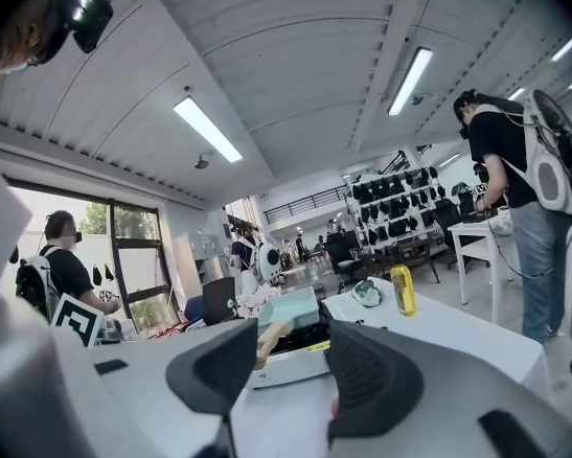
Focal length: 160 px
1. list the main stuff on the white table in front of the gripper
yellow bottle, pale teal bin, green and white item
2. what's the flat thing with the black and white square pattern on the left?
It's a fiducial marker, like an ArUco tag.
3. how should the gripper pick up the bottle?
upright, gentle grip around its sides
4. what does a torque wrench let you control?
how tightly a fastener is turned
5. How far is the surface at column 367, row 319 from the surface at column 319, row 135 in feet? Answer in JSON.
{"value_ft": 10}
